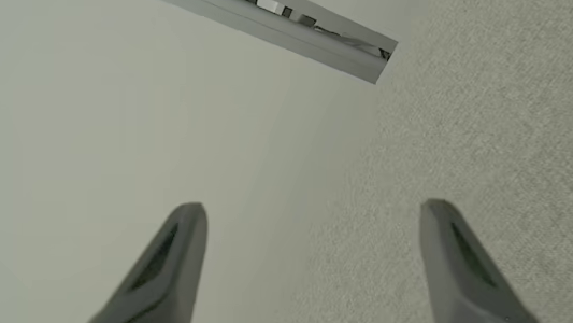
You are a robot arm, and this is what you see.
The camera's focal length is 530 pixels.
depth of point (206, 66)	66.3 cm.
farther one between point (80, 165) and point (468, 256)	Point (80, 165).
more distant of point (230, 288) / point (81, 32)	Point (230, 288).
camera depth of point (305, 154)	73.8 cm.
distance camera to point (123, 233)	77.4 cm.
